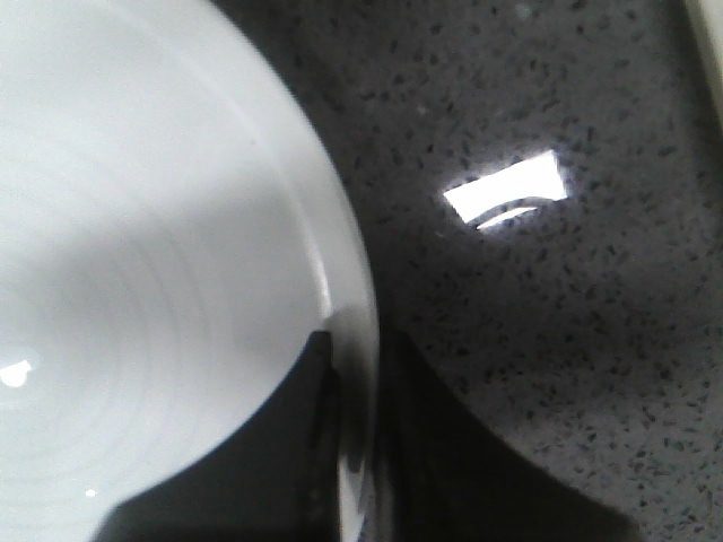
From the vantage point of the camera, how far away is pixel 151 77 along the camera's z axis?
0.11 metres

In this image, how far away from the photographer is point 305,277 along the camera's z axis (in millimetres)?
122

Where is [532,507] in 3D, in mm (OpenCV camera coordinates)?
(18, 28, 61)

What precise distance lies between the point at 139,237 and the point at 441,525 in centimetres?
9.1

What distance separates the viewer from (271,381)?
0.417 ft

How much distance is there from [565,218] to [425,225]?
1.13 inches

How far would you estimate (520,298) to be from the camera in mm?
119

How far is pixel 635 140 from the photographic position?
11.0 cm

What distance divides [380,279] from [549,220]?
37 mm

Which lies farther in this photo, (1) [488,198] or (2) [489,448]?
(1) [488,198]

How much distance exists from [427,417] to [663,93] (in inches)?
3.04

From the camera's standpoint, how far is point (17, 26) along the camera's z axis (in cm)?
11.2

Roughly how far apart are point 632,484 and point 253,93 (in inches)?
4.77

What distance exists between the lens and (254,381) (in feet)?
0.42

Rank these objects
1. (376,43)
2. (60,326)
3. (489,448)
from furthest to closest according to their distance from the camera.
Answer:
(60,326) > (376,43) > (489,448)

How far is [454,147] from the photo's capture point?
0.11m

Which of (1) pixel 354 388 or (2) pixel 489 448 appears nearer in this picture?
(2) pixel 489 448

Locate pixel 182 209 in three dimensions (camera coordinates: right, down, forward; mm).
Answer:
(-39, -8, 121)

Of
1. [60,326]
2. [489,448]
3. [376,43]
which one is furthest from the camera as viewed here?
[60,326]

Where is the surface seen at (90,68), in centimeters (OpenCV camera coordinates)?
(-5.6, -3.6, 11.4)

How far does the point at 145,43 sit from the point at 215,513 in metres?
0.09

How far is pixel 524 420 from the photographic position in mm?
125
